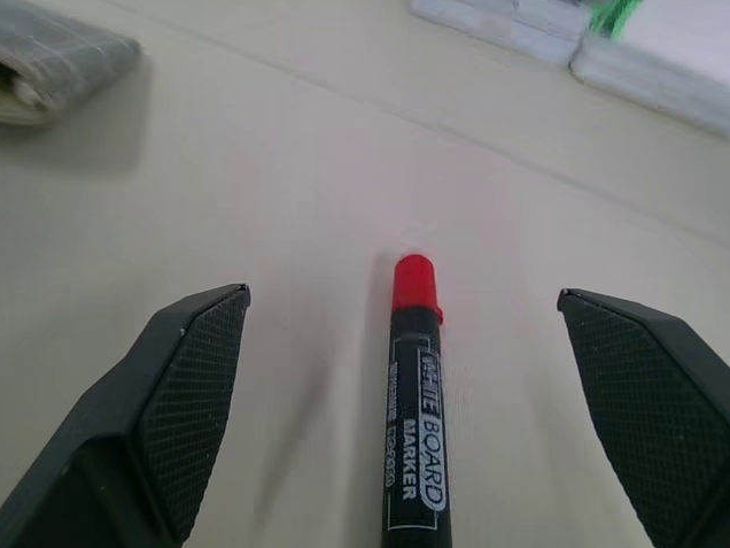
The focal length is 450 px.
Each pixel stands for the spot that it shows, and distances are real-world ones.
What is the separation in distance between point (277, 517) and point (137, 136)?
17.3cm

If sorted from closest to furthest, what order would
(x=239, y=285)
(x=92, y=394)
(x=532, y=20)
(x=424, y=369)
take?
(x=92, y=394) → (x=239, y=285) → (x=424, y=369) → (x=532, y=20)

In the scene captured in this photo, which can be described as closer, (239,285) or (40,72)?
(239,285)

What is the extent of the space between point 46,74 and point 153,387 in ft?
0.623

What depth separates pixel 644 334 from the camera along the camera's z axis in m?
0.074

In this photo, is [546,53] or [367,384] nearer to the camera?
[367,384]

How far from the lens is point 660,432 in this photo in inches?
2.66

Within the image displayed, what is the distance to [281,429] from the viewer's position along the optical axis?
133 millimetres

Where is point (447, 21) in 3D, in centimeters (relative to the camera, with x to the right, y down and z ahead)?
(8.4, -25.9, 46.2)

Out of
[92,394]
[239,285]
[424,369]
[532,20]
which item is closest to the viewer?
[92,394]

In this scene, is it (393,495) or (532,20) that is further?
(532,20)

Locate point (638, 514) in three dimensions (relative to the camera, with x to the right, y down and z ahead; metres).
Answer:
(0.044, 0.039, 0.073)

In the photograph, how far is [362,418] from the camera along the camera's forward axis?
14.5cm

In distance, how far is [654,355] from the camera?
0.231 ft

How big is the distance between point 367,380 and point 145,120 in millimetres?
163

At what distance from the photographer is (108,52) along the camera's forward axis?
0.223 metres

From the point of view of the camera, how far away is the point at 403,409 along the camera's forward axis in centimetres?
13.3

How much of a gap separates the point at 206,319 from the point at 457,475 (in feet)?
0.321

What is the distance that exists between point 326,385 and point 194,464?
0.080 m

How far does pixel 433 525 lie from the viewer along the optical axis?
11.1cm

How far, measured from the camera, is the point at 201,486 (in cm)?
7.2

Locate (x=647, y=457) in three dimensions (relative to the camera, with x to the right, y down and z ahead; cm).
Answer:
(4.4, 2.8, 7.0)
